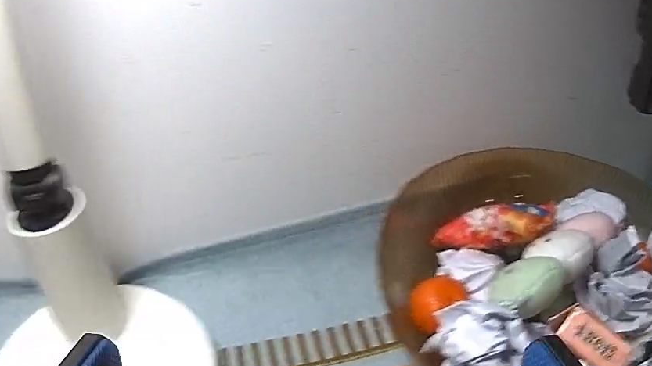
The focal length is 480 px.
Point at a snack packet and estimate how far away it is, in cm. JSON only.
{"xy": [491, 224], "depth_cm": 28.8}
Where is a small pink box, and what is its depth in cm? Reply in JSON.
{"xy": [596, 342], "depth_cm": 20.3}
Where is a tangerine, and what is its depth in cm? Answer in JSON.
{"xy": [437, 300], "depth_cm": 25.3}
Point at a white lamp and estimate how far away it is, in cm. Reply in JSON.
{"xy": [72, 270], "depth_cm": 20.7}
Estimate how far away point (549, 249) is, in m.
0.25
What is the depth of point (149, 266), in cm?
30.7
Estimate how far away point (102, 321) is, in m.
0.24
